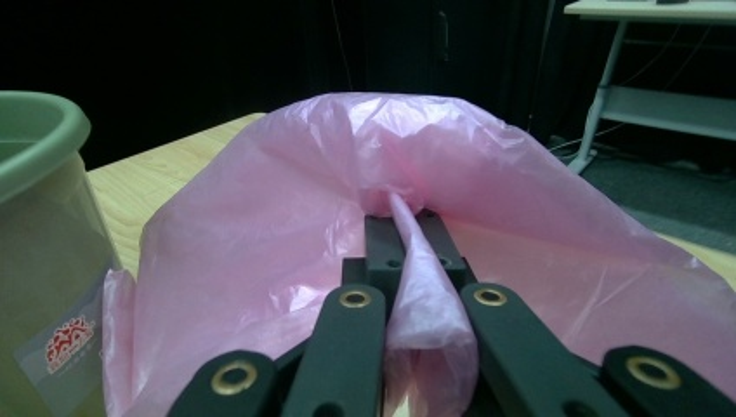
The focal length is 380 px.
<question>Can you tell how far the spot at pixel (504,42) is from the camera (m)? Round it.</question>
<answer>1.99 meters</answer>
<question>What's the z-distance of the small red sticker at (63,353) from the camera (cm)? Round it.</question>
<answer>19 centimeters</answer>
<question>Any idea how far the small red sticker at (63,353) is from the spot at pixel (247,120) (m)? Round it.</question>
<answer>0.61 meters</answer>
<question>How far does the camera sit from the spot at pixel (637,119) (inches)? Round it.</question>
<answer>63 inches</answer>
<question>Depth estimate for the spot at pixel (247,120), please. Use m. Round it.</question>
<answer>0.74 meters</answer>
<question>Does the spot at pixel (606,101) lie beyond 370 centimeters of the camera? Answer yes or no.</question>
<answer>No</answer>
